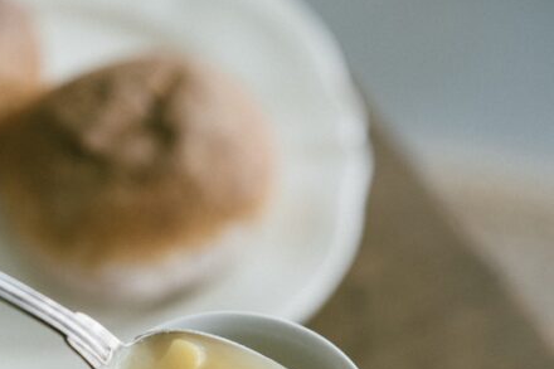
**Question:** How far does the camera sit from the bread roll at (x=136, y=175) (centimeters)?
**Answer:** 62.8

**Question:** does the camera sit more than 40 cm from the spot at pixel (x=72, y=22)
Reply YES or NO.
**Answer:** YES

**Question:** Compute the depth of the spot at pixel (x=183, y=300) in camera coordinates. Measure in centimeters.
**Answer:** 64.5

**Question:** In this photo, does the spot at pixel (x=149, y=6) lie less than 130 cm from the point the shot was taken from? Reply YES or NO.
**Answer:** YES

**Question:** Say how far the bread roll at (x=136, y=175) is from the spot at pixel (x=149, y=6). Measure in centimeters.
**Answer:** 14.0

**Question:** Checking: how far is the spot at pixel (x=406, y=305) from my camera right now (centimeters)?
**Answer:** 63.6

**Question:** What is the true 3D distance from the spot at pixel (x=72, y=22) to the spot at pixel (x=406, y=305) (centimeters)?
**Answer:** 20.4

